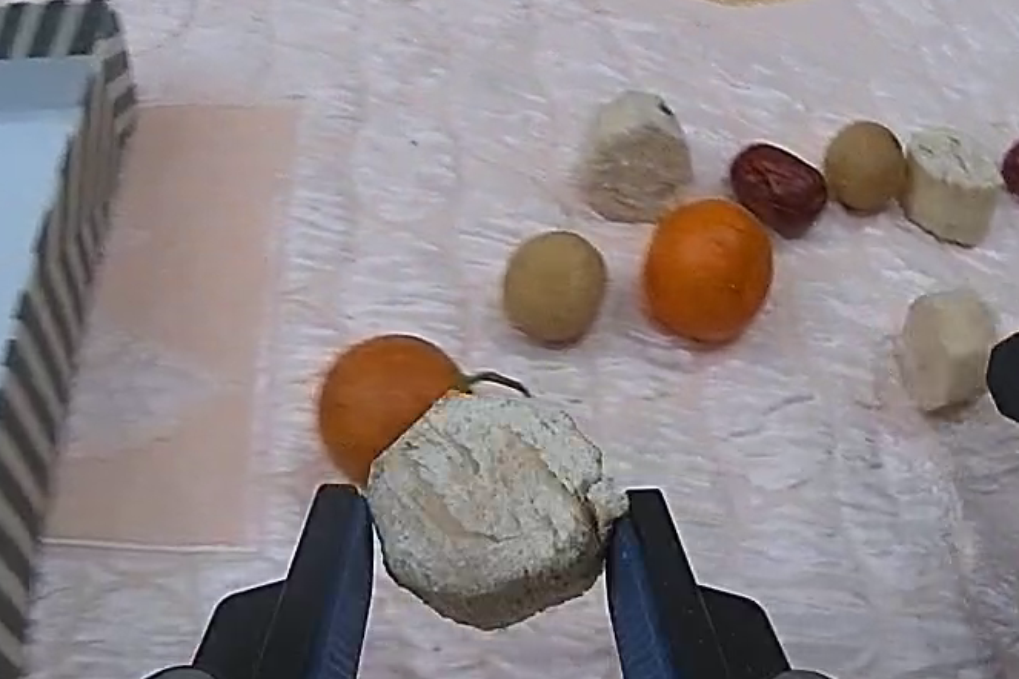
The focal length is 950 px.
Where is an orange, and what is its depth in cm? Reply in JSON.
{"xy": [383, 395], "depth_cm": 17.5}
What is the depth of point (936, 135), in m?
0.25
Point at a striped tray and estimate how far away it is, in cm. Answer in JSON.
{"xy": [3, 398], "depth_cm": 15.8}
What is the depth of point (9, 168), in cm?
23.8
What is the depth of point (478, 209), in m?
0.24
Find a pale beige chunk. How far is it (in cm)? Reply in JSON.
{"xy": [491, 529], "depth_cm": 11.2}
